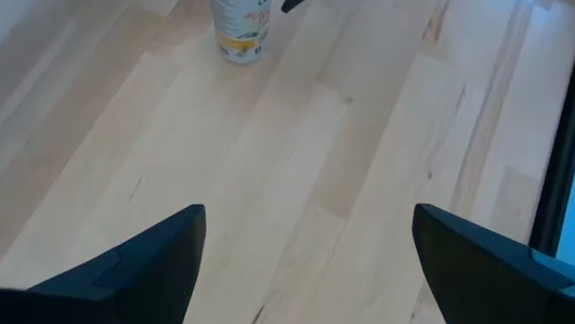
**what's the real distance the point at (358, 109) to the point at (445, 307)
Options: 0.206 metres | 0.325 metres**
0.325 metres

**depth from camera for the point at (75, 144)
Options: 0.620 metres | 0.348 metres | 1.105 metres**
0.348 metres

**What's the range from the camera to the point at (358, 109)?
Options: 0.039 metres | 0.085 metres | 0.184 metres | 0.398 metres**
0.398 metres

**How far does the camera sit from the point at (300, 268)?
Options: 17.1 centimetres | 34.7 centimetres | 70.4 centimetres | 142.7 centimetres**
34.7 centimetres

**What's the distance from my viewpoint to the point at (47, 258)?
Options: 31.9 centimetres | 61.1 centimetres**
31.9 centimetres

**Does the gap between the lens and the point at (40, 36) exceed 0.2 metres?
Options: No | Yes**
Yes

